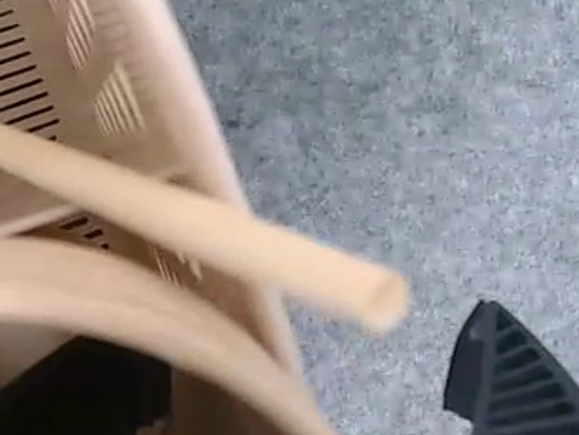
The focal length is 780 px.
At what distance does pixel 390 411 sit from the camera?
0.260m

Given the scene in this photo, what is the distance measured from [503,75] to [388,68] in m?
0.037

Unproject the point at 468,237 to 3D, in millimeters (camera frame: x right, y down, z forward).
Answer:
(57, 6, 255)

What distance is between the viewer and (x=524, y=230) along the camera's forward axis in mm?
257

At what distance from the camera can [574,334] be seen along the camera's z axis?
0.264m

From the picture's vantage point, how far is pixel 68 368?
0.373 ft

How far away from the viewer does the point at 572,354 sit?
0.265 meters

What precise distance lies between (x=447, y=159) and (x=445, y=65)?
29 millimetres

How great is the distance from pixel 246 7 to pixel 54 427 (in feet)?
0.530

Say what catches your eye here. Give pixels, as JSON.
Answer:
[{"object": "paper cup", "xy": [25, 287]}]

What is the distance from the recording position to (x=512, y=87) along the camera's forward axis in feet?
0.819

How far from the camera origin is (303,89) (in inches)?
9.47

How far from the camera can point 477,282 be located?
0.845 feet

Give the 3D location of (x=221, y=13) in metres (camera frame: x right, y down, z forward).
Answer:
(-0.020, -0.061, 0.233)
